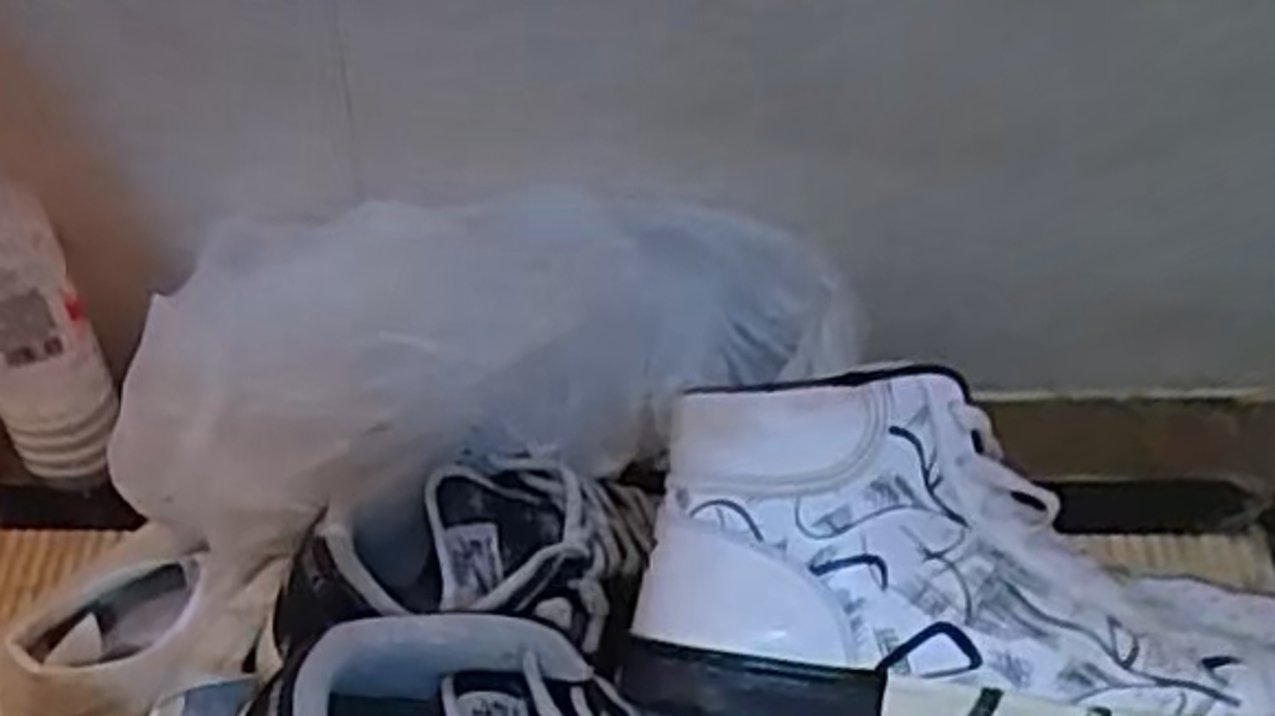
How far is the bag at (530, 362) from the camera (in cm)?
62.4
